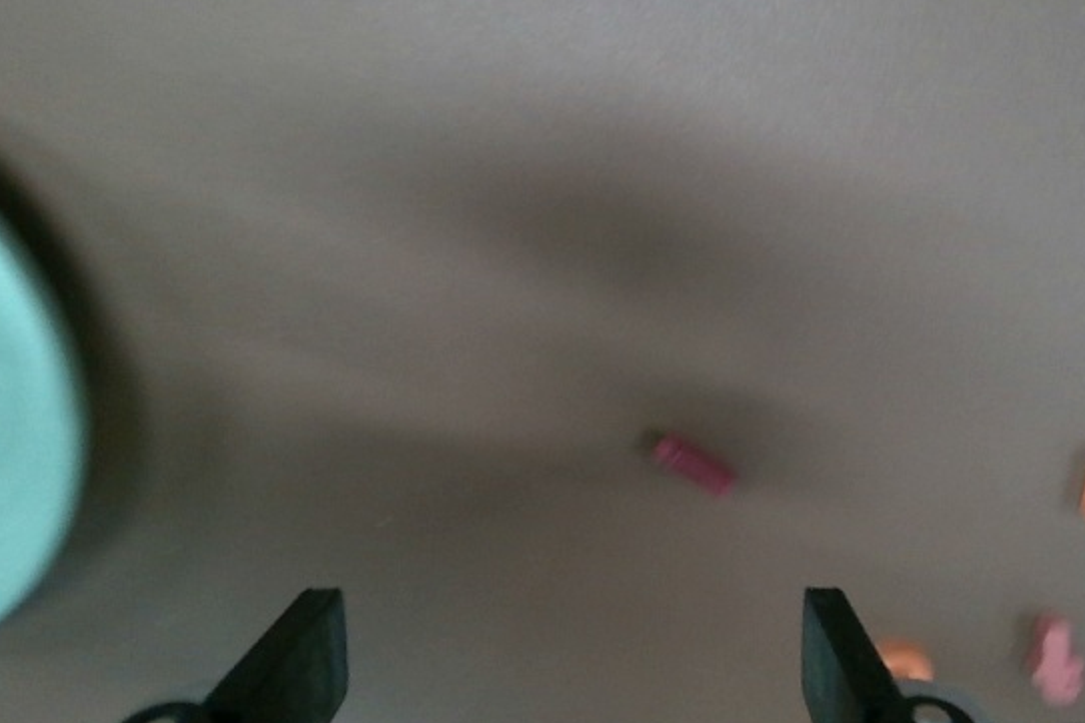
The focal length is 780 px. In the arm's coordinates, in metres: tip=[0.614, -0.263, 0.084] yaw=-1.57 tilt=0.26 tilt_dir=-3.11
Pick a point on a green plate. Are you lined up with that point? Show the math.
Green plate: pixel (15, 423)
Spot straight below the gripper: (588, 414)
Gap right in the picture ~ -0.168 m
Gap up in the picture ~ 0.010 m
Picture right, in the arm's axes = (cos(yaw), sin(yaw)) = (cos(-1.57), sin(-1.57)) = (0.001, -1.000)
Picture up, in the arm's axes = (-sin(yaw), cos(yaw)) = (1.000, 0.001)
Move = gap right * picture right + gap up * picture up = -0.168 * (0.001, -1.000) + 0.010 * (1.000, 0.001) = (0.010, 0.168) m
New position = tip + move = (0.614, -0.263) + (0.010, 0.168) = (0.624, -0.095) m
Distance to move = sqrt(0.010**2 + 0.168**2) = 0.168 m
Lined up (within 0.02 m)? 0.168 >= 0.02, so no
